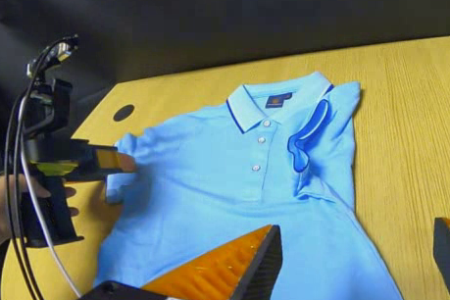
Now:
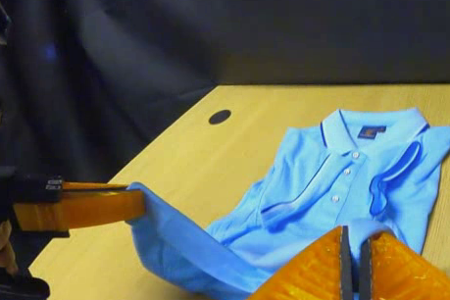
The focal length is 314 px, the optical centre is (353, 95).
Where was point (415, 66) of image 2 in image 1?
[309, 35]
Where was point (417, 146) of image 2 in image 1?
[325, 104]
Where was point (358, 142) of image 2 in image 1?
[267, 111]
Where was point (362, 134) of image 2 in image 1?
[269, 104]
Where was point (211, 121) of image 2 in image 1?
[116, 118]
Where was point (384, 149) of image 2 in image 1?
[294, 113]
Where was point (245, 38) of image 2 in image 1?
[140, 28]
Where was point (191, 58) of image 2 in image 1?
[88, 57]
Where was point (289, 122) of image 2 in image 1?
[195, 104]
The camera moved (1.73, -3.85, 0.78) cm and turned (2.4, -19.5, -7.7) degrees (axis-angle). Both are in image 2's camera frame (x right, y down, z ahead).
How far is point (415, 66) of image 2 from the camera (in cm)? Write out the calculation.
Match in image 1: (309, 35)
Lens distortion: too large to triangulate
Estimated depth ≈ 56.6 cm
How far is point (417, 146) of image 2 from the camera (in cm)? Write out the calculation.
Match in image 1: (325, 104)
Lens distortion: too large to triangulate
Estimated depth ≈ 40.9 cm
